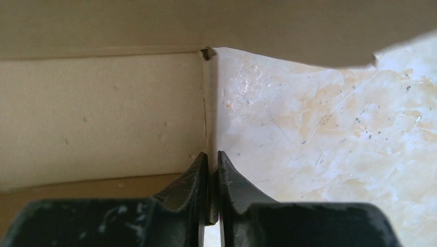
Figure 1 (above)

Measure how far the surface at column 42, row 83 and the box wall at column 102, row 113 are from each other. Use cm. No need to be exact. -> 4
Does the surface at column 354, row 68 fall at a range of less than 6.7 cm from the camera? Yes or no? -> no
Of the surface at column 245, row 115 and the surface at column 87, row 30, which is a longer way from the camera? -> surface at column 245, row 115
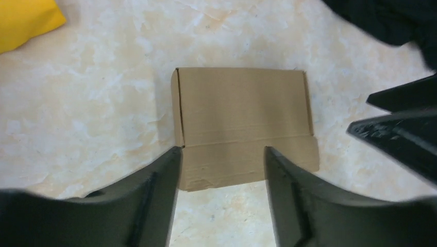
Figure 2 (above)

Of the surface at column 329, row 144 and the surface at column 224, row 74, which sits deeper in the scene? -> surface at column 329, row 144
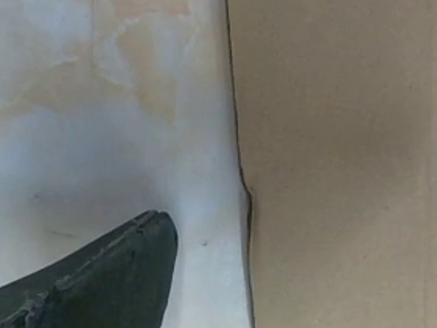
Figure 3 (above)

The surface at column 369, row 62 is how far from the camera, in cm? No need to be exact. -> 16
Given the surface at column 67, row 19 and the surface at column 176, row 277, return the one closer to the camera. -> surface at column 67, row 19
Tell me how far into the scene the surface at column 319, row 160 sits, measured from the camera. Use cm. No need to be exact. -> 17
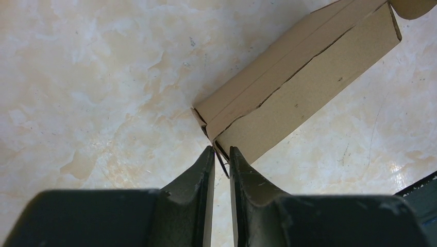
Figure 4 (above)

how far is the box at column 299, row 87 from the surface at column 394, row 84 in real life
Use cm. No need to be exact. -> 21
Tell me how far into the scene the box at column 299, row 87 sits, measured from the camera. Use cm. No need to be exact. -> 17
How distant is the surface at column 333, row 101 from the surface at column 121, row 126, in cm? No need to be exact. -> 26
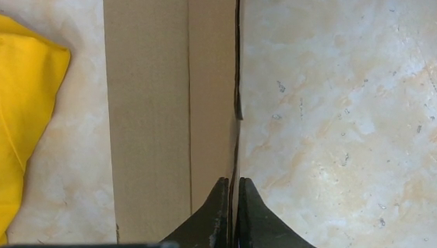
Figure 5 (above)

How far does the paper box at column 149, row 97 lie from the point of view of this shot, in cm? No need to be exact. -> 21
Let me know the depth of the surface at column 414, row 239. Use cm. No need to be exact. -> 27
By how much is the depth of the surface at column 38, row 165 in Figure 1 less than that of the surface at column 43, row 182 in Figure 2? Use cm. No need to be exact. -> 10
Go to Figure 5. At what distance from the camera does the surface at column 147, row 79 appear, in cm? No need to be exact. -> 20
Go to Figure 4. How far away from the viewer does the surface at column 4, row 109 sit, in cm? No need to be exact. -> 23
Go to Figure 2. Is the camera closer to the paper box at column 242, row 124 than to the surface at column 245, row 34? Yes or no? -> yes
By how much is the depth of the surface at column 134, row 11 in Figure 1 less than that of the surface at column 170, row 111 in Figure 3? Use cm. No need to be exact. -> 3
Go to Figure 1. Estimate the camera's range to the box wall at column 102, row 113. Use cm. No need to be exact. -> 14
